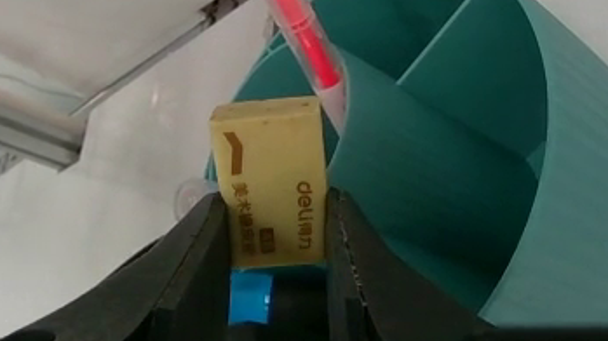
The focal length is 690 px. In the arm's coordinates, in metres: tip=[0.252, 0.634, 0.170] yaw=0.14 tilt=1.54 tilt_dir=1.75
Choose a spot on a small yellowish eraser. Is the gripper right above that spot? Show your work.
Small yellowish eraser: at (269, 143)
Going straight down, the gripper lands at: (280, 206)
Offset right in the picture ≈ 0.013 m
Offset up in the picture ≈ 0.003 m
Picture right, in the arm's axes = (cos(yaw), sin(yaw)) = (cos(0.14), sin(0.14)) = (0.990, 0.140)
Picture up, in the arm's axes = (-sin(yaw), cos(yaw)) = (-0.140, 0.990)
Move = offset right · picture right + offset up · picture up = 0.013 · (0.990, 0.140) + 0.003 · (-0.140, 0.990) = (0.012, 0.005) m
New position = tip + move = (0.252, 0.634) + (0.012, 0.005) = (0.264, 0.639) m
Length of the move = √(0.012² + 0.005²) = 0.013 m
Lined up (within 0.02 m)? 0.013 < 0.02, so yes
